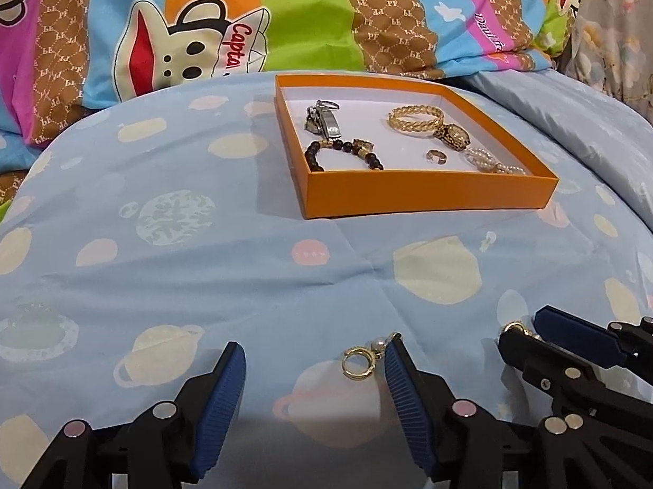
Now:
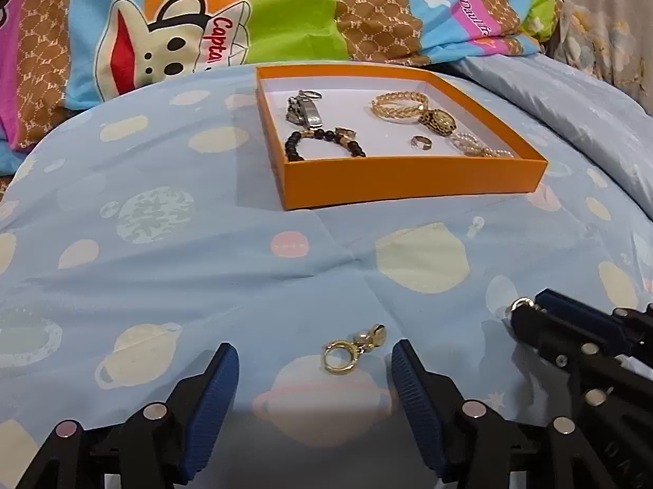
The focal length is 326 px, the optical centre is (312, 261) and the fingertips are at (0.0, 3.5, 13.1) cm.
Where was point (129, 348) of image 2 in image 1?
[148, 348]
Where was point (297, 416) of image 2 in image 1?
[316, 419]
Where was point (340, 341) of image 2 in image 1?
[359, 348]
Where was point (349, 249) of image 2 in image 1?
[368, 259]
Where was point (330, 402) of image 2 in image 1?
[348, 406]
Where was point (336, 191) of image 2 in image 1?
[355, 202]
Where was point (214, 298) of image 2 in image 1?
[235, 302]
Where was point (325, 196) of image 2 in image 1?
[344, 206]
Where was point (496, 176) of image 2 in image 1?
[508, 192]
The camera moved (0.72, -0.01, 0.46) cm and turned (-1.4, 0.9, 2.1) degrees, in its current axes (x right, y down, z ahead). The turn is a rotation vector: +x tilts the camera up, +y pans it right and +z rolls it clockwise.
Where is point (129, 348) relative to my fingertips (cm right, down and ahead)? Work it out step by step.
Same point in image 1: (148, 348)
Lens distortion: too large to triangulate
Estimated depth ≈ 12.3 cm
Right of the camera ≈ -8.0 cm
Down from the camera ≈ 3.8 cm
Offset = (right, down, depth) - fingertips = (-8.0, 3.8, 12.3) - (0.0, 3.5, 13.1) = (-8.0, 0.3, -0.8) cm
Between the fingers? no
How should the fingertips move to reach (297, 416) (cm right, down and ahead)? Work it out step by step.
Same point in image 1: (316, 419)
Lens distortion: too large to triangulate
Estimated depth ≈ 11.1 cm
Right of the camera ≈ -0.6 cm
Down from the camera ≈ 5.8 cm
Offset = (right, down, depth) - fingertips = (-0.6, 5.8, 11.1) - (0.0, 3.5, 13.1) = (-0.6, 2.3, -2.0) cm
Between the fingers? maybe
